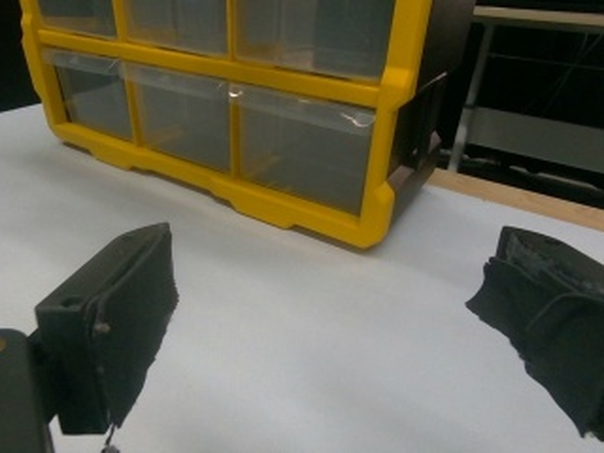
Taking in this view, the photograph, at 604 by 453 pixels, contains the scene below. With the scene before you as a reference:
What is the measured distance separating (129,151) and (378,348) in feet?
0.982

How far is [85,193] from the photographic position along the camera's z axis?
1.192ft

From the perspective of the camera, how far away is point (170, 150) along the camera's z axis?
381 mm

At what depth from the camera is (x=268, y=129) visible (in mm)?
313

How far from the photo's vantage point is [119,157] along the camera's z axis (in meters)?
0.402

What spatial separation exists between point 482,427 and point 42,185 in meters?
0.394

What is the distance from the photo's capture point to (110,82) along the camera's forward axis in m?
0.381

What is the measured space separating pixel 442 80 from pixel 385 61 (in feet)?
0.334

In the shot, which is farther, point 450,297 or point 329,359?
point 450,297

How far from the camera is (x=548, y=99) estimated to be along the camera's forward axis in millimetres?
1491

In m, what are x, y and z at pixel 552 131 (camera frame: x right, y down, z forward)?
(0.917, -0.351, 1.525)

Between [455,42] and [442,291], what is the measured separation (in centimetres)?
19.1

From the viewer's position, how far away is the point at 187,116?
35.2cm

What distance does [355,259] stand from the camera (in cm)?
30.2

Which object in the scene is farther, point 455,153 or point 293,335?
point 455,153

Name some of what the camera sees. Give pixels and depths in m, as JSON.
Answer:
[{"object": "organizer", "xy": [382, 95], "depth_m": 0.245}]

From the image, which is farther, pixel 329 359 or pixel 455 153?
pixel 455 153

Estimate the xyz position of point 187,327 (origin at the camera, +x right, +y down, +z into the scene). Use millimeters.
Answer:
(-66, 59, 236)
